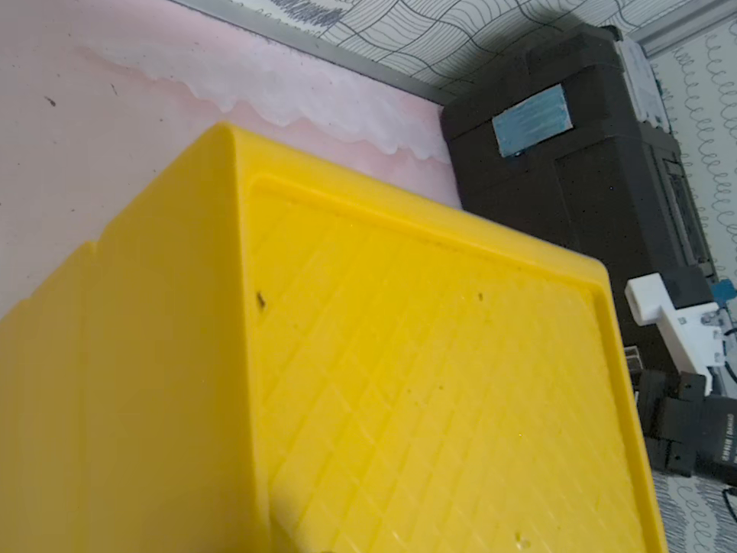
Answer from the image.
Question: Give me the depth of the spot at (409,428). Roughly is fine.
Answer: 5 in

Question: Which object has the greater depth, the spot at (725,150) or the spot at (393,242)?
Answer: the spot at (725,150)

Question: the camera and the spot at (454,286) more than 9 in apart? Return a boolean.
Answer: false

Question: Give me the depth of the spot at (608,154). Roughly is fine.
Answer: 23 in

